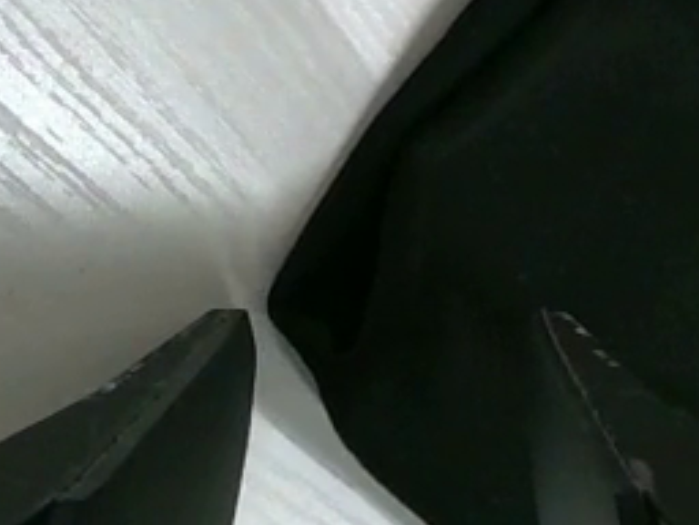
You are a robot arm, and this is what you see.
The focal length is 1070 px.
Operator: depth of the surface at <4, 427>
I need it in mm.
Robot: 138
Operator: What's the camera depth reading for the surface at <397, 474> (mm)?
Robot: 184
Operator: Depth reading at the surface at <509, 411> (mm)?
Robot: 199
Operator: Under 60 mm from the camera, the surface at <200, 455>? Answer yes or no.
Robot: no
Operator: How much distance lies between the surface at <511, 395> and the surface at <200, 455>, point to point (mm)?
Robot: 87
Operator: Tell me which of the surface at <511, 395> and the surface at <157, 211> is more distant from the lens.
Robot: surface at <511, 395>
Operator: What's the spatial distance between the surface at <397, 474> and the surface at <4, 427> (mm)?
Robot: 71
